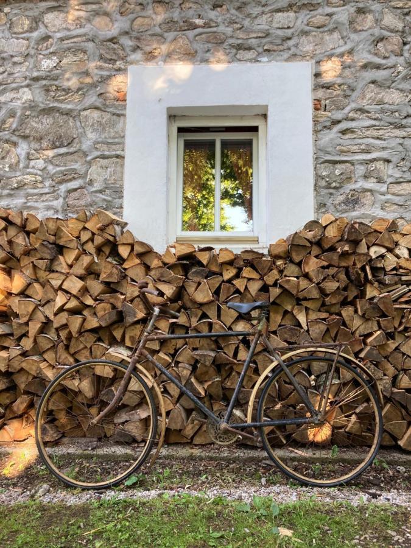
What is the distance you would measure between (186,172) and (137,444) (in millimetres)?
2499

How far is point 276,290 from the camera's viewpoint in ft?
9.57

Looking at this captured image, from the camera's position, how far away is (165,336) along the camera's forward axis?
2715mm

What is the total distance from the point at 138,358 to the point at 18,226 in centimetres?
151

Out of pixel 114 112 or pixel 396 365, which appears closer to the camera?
pixel 396 365

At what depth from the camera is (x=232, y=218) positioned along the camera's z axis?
3.85 m

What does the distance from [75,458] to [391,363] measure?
2.42 m

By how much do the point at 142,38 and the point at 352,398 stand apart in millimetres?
3715

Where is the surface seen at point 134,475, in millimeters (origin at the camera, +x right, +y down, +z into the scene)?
(-470, 1342, 2648)

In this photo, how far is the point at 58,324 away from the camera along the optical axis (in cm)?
304

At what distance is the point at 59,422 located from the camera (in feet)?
10.1

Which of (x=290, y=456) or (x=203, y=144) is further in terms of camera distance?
(x=203, y=144)

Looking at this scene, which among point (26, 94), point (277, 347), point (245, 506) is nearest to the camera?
point (245, 506)

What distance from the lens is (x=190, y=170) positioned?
396 centimetres

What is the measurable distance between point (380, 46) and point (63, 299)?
3583mm

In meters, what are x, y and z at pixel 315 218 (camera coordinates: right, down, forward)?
(0.98, -0.49, 3.56)

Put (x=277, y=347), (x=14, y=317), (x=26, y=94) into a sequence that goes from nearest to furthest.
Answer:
1. (x=277, y=347)
2. (x=14, y=317)
3. (x=26, y=94)

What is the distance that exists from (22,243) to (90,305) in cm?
76

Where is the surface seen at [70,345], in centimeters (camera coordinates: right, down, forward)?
(-103, 55, 305)

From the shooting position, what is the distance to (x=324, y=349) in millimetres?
2740

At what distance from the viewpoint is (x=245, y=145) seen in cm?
396

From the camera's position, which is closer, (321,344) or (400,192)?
(321,344)

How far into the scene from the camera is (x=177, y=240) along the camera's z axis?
12.3ft
